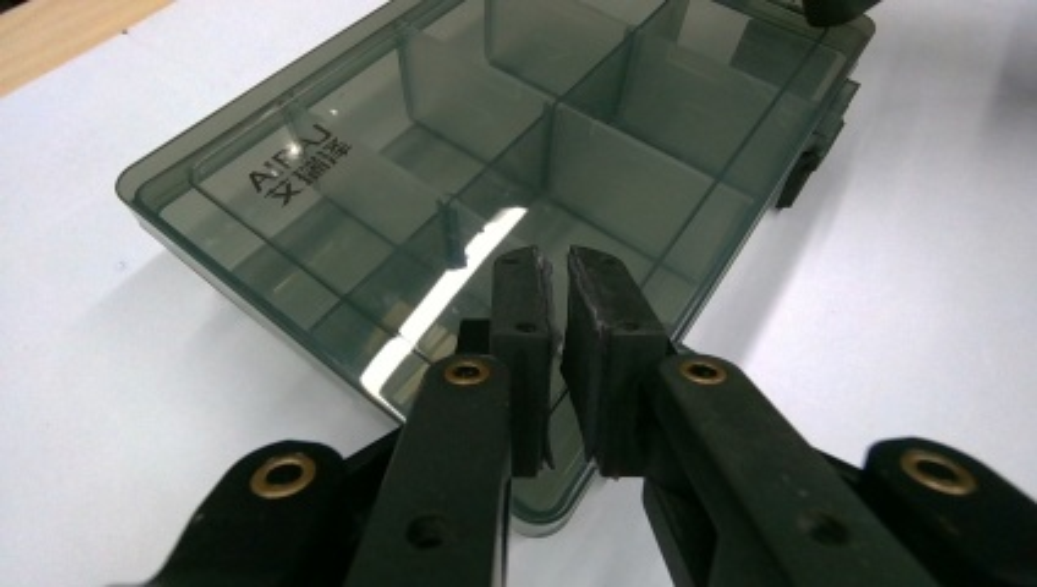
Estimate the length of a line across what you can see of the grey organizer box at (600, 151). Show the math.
True size ≈ 20.3 cm
Opposite edges: (193, 268), (849, 80)
Size in the image = √((849 − 193)² + (268 − 80)²) = 682 px
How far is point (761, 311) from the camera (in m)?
0.170
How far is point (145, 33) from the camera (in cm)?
23.4
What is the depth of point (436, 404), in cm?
6.6
